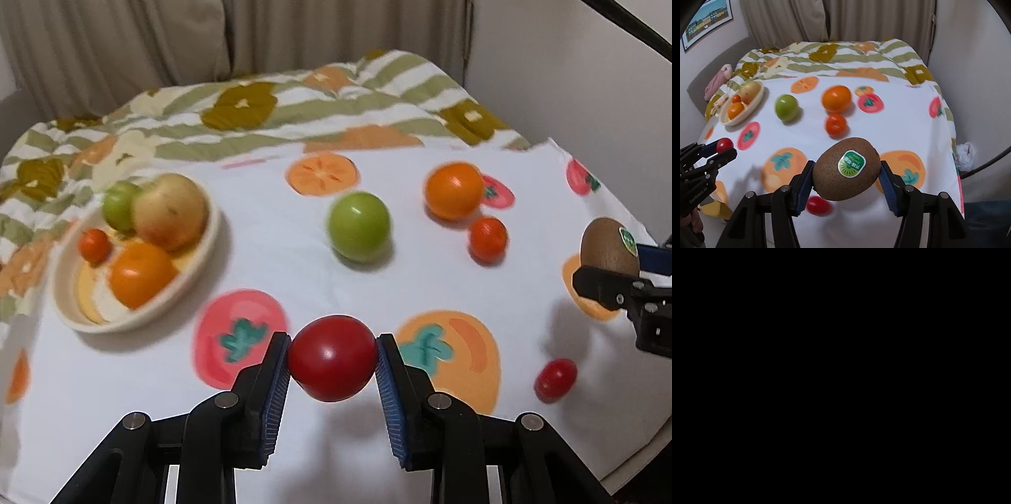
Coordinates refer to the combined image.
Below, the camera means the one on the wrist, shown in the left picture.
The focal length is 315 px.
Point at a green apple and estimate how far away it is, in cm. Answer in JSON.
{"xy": [359, 225], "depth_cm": 23.3}
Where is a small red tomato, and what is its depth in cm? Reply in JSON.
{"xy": [555, 380], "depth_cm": 16.5}
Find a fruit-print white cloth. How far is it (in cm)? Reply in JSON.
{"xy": [285, 256], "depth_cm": 27.1}
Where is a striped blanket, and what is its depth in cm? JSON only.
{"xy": [285, 103], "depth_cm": 78.8}
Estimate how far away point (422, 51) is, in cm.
114.6
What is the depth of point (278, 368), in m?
0.095
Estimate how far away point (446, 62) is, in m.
1.158
